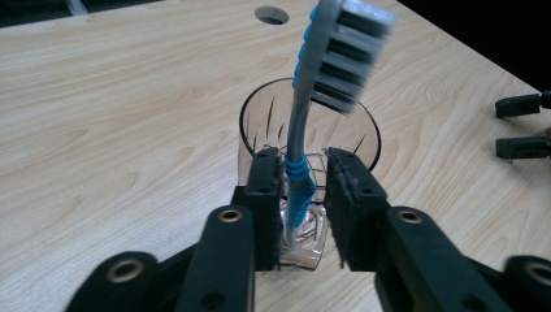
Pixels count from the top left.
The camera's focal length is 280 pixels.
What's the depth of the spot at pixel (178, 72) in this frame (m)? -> 0.303 m
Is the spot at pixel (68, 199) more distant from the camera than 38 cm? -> No
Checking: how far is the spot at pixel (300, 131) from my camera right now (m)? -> 0.076 m
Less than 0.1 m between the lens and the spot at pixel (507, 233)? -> No
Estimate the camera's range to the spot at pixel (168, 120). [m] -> 0.264 m
